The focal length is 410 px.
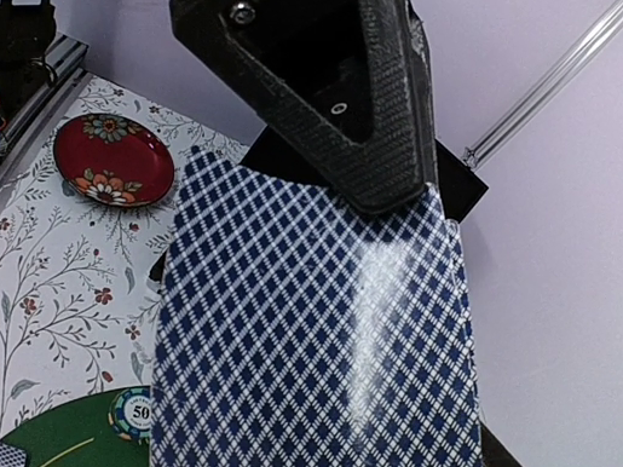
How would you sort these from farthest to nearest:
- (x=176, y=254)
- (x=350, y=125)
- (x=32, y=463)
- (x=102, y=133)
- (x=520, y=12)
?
(x=520, y=12) → (x=102, y=133) → (x=32, y=463) → (x=350, y=125) → (x=176, y=254)

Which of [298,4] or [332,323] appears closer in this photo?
[332,323]

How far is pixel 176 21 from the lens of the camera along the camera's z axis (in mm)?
98

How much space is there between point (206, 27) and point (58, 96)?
0.521 meters

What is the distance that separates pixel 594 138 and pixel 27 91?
0.854 meters

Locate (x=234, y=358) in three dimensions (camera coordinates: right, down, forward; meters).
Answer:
(-0.012, 0.020, 0.063)

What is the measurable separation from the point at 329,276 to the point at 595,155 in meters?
0.675

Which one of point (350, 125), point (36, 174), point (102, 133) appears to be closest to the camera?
point (350, 125)

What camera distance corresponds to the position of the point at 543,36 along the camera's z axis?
23.51 inches

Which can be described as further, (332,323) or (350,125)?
(350,125)

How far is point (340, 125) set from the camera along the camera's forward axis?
92mm

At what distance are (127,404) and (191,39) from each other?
0.279m

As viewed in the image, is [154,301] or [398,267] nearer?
[398,267]

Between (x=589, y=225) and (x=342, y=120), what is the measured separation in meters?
0.609

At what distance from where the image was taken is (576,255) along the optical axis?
539mm

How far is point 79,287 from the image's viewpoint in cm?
35.3

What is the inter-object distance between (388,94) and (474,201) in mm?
514

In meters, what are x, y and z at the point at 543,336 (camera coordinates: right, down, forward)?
(0.349, 0.162, 0.544)

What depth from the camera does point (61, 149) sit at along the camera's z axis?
41.4cm

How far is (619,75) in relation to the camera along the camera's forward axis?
0.535m

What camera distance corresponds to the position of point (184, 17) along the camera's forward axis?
0.097 meters

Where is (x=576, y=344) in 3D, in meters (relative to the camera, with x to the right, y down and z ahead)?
(0.376, 0.165, 0.493)

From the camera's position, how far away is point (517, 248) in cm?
64.3
